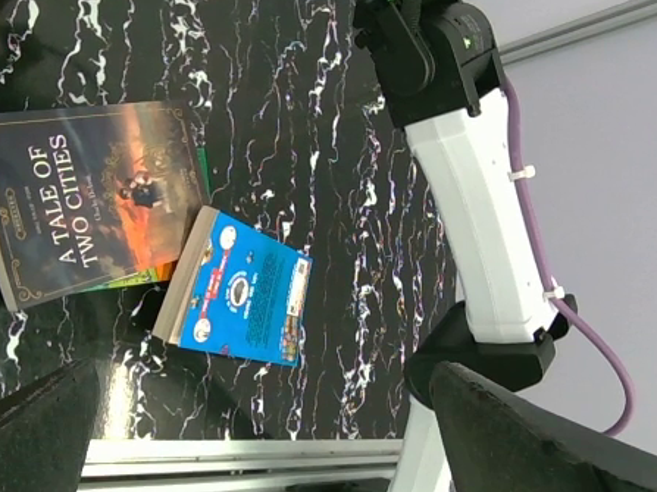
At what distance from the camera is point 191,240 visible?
0.527 metres

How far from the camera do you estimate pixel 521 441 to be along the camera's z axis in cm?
9.8

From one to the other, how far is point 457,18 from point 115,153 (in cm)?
29.2

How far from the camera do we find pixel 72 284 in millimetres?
447

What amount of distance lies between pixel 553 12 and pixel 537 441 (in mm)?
1056

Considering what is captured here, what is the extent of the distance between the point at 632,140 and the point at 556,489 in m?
0.967

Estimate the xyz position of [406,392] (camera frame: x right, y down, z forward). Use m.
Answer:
(0.118, 0.226, 0.877)

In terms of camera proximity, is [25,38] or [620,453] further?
[25,38]

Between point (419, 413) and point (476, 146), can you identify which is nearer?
point (476, 146)

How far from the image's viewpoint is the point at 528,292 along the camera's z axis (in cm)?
43.2

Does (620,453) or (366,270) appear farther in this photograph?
(366,270)

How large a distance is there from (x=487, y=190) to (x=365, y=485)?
1.656ft

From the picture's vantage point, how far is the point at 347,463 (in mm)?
755

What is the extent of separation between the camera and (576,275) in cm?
92.8

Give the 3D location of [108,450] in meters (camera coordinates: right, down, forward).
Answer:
(-0.203, 0.188, 0.499)

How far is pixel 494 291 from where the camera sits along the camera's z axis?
0.435 meters

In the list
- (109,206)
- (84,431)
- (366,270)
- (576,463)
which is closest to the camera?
(576,463)

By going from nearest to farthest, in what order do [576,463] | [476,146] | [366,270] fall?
[576,463], [476,146], [366,270]

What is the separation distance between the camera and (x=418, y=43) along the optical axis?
369mm

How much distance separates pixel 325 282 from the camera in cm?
75.5

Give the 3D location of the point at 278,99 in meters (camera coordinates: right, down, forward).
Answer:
(-0.063, -0.180, 0.720)

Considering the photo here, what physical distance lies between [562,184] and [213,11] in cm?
62.6

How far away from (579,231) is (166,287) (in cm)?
67.6
